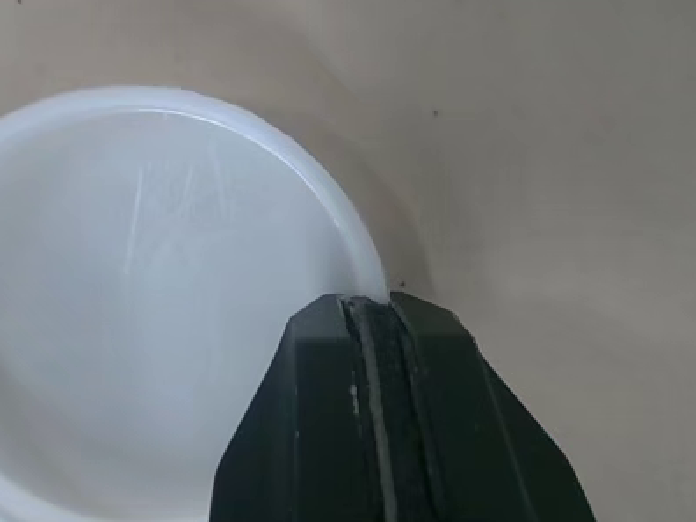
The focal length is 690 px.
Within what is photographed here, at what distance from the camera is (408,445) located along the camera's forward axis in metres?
0.064

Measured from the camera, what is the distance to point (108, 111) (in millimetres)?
94

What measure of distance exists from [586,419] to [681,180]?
0.039 m

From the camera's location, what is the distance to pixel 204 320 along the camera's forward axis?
0.107 m

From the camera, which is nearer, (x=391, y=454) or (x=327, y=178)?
(x=391, y=454)

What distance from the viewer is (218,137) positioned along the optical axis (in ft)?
0.321

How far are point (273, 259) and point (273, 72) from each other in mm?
27

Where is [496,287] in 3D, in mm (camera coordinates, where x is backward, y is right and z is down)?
(-105, 22, 4)

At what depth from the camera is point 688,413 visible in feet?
0.356

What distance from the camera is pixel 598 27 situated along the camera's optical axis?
3.95 inches

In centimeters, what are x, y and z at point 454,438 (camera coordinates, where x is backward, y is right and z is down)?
(-6.4, 1.0, 1.6)

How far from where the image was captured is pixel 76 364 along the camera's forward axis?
105mm

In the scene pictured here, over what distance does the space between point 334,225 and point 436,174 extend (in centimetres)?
1.7

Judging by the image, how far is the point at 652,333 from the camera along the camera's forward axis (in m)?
0.107

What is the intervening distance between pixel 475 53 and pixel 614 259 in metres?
0.037

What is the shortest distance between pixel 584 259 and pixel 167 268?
0.063 m

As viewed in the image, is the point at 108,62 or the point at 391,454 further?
the point at 108,62

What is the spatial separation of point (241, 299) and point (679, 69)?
0.073 m

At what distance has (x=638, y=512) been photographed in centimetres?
11.1

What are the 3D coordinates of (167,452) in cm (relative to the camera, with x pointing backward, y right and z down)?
(-10.6, -2.8, 3.0)

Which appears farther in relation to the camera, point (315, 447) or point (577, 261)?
point (577, 261)
